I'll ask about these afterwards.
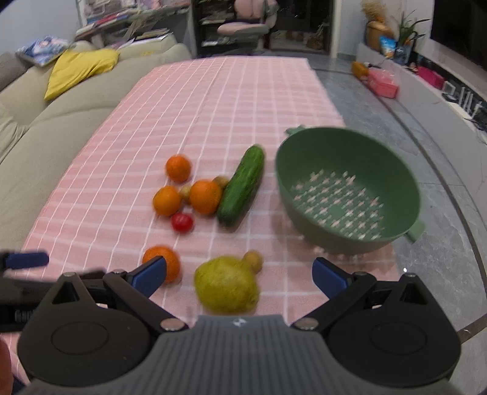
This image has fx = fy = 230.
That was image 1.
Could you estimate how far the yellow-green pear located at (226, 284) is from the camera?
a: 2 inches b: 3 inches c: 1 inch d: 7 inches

d

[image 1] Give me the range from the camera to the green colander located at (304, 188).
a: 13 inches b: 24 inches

a

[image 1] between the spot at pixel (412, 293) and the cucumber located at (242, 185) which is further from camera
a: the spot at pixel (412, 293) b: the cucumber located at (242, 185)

b

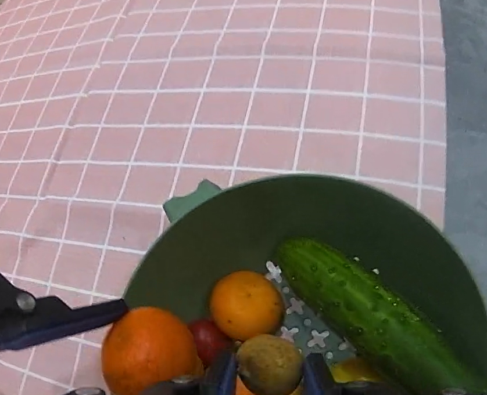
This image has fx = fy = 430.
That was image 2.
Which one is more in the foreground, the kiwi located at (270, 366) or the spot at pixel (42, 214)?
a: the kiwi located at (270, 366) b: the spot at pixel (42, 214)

a

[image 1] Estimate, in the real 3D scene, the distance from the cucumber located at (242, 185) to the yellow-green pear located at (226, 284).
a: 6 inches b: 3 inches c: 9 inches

a

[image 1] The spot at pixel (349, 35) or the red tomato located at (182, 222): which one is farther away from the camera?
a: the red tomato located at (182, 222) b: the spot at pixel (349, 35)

b

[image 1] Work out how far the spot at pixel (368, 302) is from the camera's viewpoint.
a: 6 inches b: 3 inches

b

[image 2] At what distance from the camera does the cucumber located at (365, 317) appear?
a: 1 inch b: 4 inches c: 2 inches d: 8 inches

d

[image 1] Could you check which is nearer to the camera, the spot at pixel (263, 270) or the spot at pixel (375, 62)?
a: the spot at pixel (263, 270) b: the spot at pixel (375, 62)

a

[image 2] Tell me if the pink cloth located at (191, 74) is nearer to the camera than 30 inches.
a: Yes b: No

a

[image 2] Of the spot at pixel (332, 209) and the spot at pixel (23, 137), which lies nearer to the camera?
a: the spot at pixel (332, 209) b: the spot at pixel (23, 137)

a

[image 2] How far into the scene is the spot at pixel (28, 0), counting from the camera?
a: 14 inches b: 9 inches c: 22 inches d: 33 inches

c

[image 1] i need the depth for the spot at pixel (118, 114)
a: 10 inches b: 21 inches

b

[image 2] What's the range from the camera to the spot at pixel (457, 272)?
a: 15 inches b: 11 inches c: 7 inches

c

